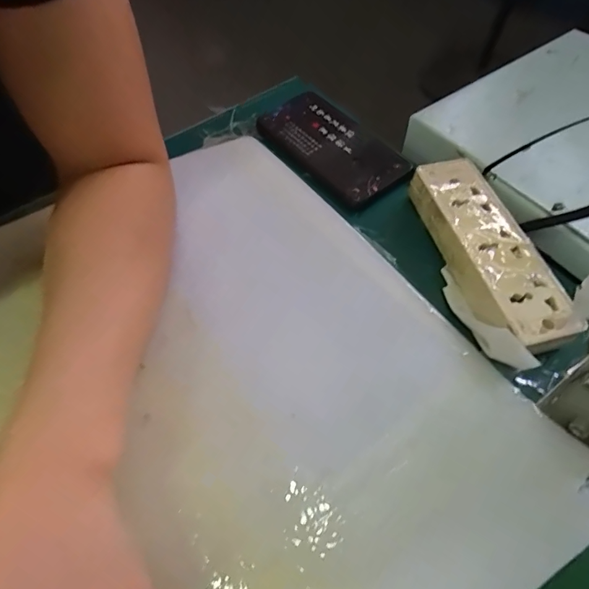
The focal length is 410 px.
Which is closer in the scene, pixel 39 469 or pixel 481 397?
pixel 39 469

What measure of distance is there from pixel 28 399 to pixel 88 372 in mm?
33

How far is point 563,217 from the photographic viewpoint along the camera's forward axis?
0.291 m

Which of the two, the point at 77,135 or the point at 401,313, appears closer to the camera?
the point at 77,135

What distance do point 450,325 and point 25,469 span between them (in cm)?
26.6

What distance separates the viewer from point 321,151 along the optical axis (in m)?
0.395

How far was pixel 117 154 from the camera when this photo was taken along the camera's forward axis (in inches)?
10.96

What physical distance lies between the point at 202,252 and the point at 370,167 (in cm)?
17.3

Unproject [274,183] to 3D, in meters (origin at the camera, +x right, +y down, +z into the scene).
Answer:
(-0.018, -0.101, 0.375)

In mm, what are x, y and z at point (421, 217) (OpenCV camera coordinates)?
(109, -66, 351)

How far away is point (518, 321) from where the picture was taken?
0.267 metres

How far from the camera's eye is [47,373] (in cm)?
23.1

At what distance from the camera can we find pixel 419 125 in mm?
381

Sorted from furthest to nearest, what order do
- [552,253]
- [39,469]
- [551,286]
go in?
[552,253], [551,286], [39,469]

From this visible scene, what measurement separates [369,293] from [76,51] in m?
0.243

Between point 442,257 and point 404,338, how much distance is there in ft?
0.260

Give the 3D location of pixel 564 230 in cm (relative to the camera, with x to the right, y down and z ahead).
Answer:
(20.1, -4.8, 30.6)

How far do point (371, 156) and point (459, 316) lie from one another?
0.177 metres

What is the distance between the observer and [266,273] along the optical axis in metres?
0.334

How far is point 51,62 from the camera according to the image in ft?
0.760

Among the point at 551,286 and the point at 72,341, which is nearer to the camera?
the point at 72,341

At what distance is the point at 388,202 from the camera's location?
1.246ft

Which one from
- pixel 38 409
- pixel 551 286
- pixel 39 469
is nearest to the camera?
pixel 39 469
